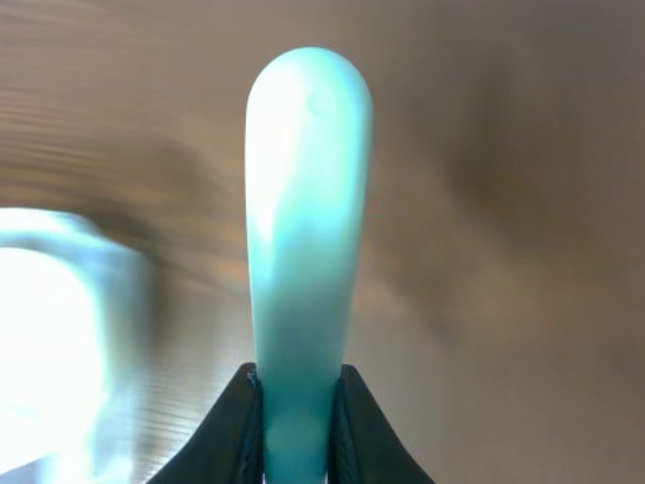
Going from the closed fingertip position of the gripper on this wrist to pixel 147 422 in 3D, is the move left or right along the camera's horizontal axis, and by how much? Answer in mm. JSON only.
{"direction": "left", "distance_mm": 105}

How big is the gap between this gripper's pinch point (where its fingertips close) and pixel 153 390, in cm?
21.1

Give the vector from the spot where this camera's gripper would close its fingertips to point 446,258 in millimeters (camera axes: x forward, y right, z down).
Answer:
(169, 80, -25)

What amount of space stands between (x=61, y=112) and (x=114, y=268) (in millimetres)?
115

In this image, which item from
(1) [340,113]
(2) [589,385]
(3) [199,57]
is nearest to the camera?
(1) [340,113]

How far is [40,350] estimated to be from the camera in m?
0.28

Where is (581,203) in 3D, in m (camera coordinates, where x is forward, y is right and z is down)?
(0.261, 0.149, -0.022)

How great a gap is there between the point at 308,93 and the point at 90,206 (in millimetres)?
267

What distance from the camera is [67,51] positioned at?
0.942ft

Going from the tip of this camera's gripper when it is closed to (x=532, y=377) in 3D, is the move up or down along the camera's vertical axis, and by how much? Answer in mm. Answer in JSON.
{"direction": "down", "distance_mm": 43}

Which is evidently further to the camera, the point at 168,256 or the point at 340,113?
the point at 168,256

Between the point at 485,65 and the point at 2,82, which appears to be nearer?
the point at 485,65

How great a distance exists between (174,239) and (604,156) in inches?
10.35

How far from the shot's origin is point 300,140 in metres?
0.06

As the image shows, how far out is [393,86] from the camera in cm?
27.2

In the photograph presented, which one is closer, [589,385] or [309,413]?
[309,413]

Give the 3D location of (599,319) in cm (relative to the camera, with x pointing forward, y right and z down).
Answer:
(25.6, 15.6, 4.4)

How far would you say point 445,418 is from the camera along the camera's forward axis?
258 millimetres

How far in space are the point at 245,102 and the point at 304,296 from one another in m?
0.24

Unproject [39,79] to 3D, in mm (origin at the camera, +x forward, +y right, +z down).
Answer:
(287, -197, -113)

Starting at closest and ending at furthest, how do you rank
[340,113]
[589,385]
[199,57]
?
1. [340,113]
2. [589,385]
3. [199,57]

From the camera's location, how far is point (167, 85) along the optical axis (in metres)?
0.28

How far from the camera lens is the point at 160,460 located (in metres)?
0.27

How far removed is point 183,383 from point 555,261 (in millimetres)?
235

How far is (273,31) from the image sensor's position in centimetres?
27.9

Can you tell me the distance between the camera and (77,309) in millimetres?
275

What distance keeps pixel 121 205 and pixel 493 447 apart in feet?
0.89
